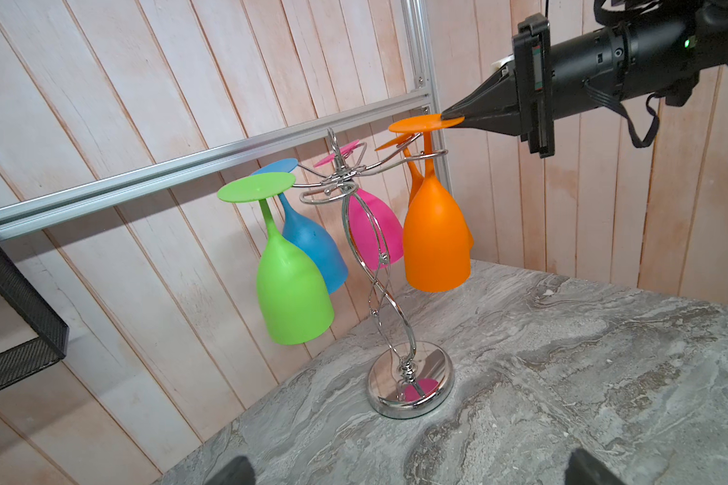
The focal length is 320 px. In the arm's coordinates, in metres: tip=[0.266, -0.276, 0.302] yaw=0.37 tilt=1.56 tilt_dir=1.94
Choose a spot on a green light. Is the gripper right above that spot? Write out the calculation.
Green light: at (688, 42)
Spot straight below the gripper: below the image
Offset right in the image ≈ 0.237 m
Offset up in the image ≈ 0.227 m
Image right, in the arm's axes = (cos(yaw), sin(yaw)) = (cos(0.37), sin(0.37)) = (0.932, 0.362)
Image up, in the arm's axes = (-sin(yaw), cos(yaw)) = (-0.362, 0.932)
Move = offset right · image right + offset up · image up = 0.237 · (0.932, 0.362) + 0.227 · (-0.362, 0.932) = (0.139, 0.297) m
New position = tip + move = (0.266, -0.276) + (0.139, 0.297) = (0.405, 0.021) m
Length of the move = √(0.139² + 0.297²) = 0.328 m
Lined up (within 0.02 m)? 0.328 ≥ 0.02, so no
